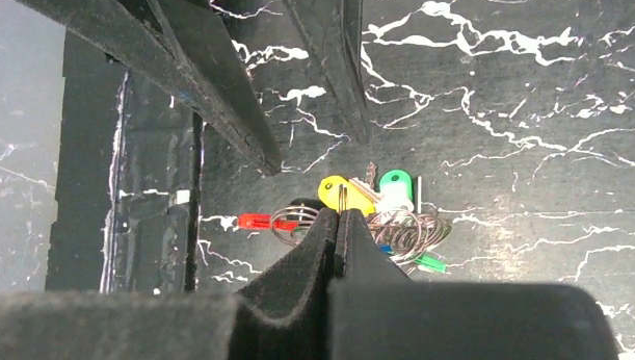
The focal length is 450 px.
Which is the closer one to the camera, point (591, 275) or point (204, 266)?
point (591, 275)

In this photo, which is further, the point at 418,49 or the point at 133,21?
the point at 418,49

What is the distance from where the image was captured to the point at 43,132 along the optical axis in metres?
0.40

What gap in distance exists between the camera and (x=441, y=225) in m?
0.30

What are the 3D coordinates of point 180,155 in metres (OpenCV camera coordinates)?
(-0.107, -0.020, 0.368)

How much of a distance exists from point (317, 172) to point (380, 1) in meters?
0.14

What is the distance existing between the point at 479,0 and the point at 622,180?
0.531ft

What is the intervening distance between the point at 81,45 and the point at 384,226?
30.5cm

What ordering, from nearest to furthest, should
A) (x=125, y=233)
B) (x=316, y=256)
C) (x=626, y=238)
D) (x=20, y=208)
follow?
(x=316, y=256), (x=626, y=238), (x=125, y=233), (x=20, y=208)

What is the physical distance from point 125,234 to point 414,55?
26.2 centimetres

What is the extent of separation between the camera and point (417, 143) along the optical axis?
0.32 metres

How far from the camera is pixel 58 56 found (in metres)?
0.41

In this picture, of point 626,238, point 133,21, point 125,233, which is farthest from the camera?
point 125,233

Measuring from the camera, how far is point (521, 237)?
0.952ft

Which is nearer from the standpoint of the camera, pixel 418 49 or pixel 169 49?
pixel 169 49

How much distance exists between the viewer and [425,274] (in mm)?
304

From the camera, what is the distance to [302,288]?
8.2 centimetres

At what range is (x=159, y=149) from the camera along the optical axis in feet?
1.22

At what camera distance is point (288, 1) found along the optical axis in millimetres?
121

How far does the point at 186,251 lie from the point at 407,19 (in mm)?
243

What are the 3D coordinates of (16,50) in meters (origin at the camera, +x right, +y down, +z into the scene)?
(-0.267, -0.116, 0.423)

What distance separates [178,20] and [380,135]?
0.686ft

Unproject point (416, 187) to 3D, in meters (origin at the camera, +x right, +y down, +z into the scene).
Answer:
(0.070, 0.005, 0.313)
